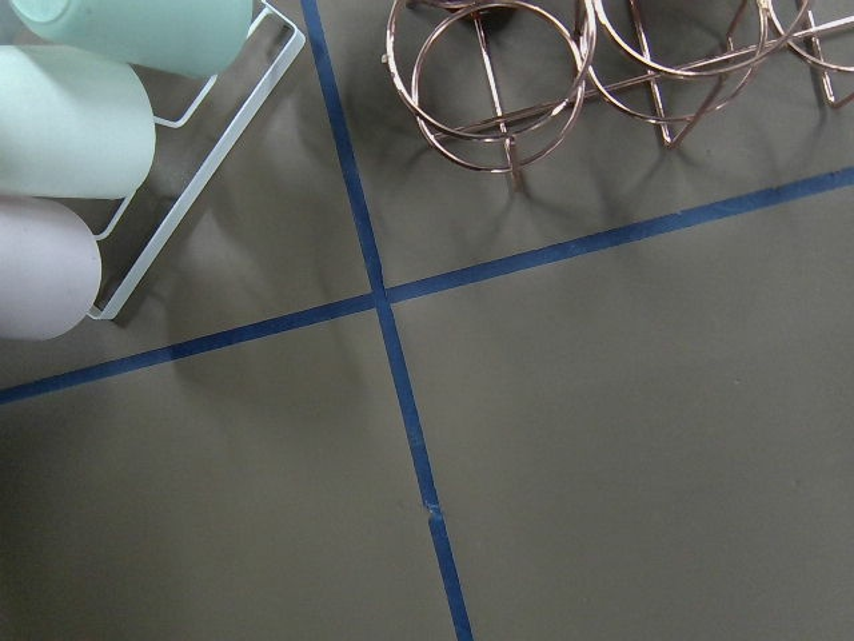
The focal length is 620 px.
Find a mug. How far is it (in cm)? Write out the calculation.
Location: (179, 36)
Edge pixels: (43, 38), (246, 38)
Size in the image = 246 - 43 = 203 px
True size ≈ 8.8 cm
Depth = focal length * true size / size in the image = 620 * 8.8 / 203 = 26.9 cm
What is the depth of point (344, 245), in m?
0.391
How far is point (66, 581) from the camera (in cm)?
42.9
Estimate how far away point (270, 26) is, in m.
0.394
